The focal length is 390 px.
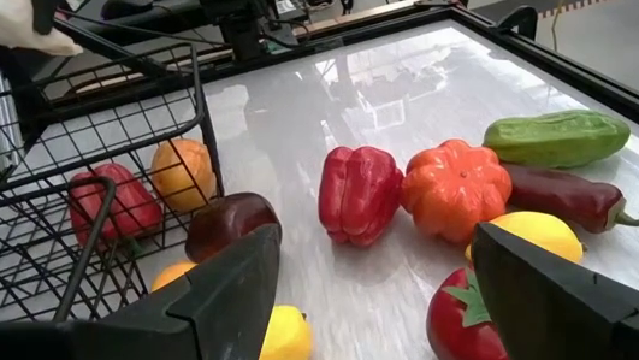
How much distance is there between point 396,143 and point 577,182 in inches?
7.65

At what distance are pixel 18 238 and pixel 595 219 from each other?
21.95 inches

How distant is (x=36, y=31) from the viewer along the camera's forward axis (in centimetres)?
26.3

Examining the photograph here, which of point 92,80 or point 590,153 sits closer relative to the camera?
point 590,153

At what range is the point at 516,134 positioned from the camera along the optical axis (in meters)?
0.344

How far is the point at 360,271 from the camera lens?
12.43 inches

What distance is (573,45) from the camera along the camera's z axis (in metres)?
2.545

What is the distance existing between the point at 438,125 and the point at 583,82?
0.187 meters

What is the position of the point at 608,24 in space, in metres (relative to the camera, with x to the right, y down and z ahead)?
(2.075, -1.117, 2.675)

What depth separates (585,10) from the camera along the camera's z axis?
294.1 centimetres

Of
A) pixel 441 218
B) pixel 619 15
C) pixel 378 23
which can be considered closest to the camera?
pixel 441 218

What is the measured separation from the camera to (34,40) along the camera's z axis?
264mm

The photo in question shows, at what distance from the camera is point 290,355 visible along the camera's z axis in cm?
23.1

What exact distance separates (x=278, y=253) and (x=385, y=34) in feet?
2.289

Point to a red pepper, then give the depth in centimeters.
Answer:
(359, 192), 30.7 centimeters

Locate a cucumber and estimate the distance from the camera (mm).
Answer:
(557, 137), 332 mm

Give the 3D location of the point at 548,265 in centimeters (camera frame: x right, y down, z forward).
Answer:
(4.6, 1.7, 7.6)

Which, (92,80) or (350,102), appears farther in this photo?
(92,80)

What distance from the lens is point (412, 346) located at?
259 mm
